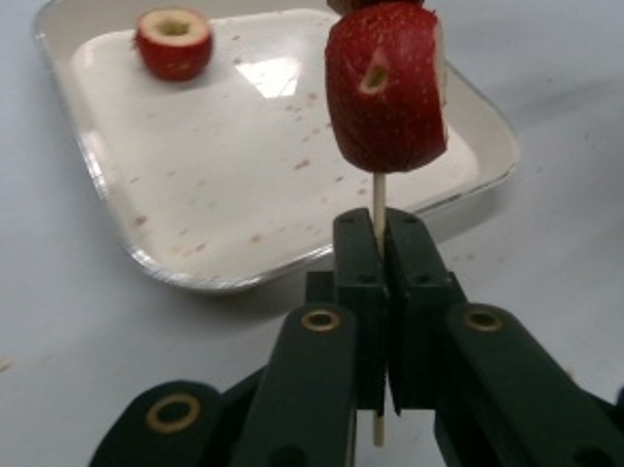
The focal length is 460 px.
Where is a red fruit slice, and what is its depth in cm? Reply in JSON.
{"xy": [385, 64], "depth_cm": 7.6}
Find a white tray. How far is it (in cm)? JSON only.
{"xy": [226, 179], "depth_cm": 15.9}
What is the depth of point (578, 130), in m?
0.23
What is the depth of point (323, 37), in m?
0.23
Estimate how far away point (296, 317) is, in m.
0.07
